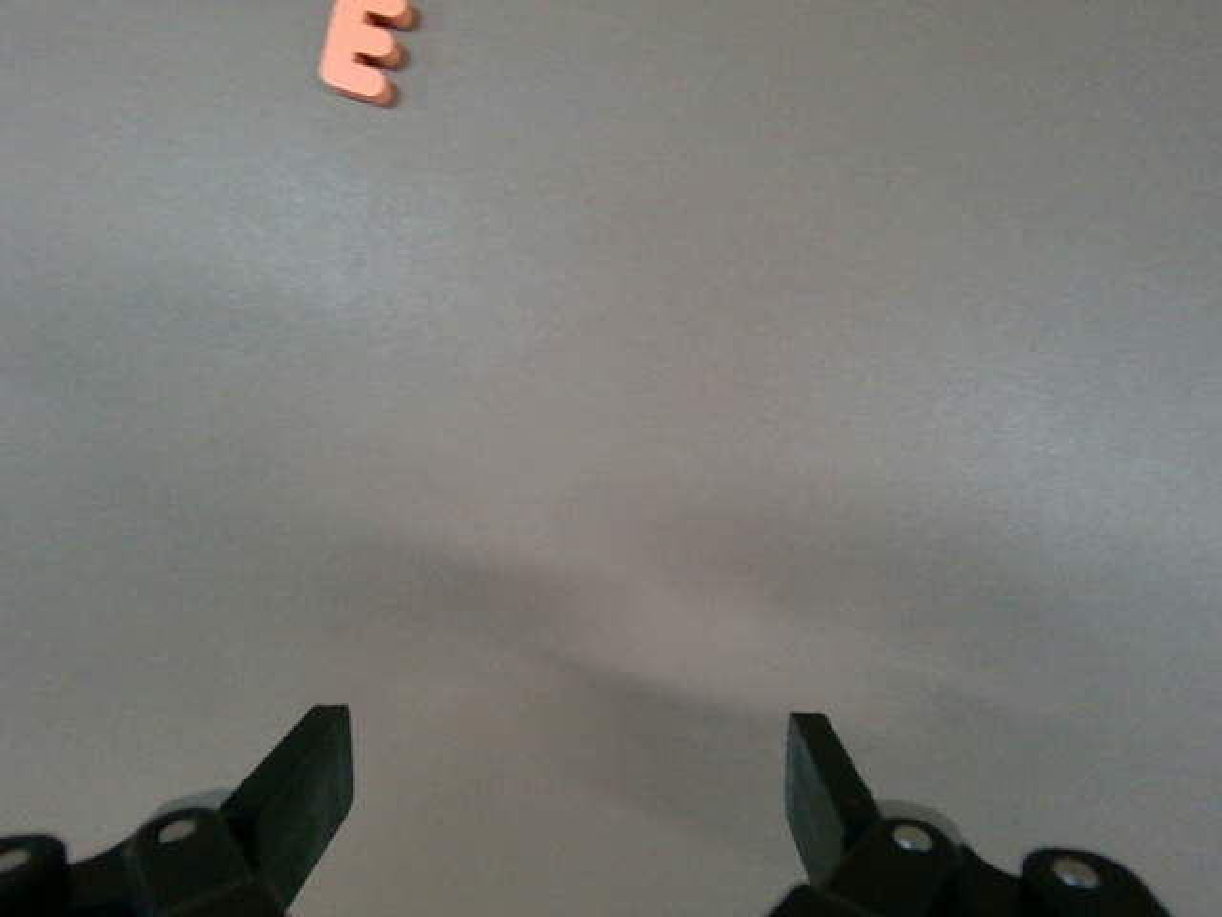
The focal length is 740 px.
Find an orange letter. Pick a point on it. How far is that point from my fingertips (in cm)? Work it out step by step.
Where the fingertips would meet: at (570, 746), depth ≈ 16.4 cm
Orange letter: at (365, 50), depth ≈ 21.9 cm
Forward = object depth - fingertip depth = 21.9 - 16.4 = 5.5 cm
Right of the fingertips ≈ -6.5 cm
Down from the fingertips ≈ -18.7 cm
Total distance = sqrt(forward^2 + right^2 + down^2) = sqrt(5.5^2 + (-6.5)^2 + (-18.7)^2) = 20.5 cm
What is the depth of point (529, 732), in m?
0.244
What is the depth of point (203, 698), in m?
0.248
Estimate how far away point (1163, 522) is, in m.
0.228
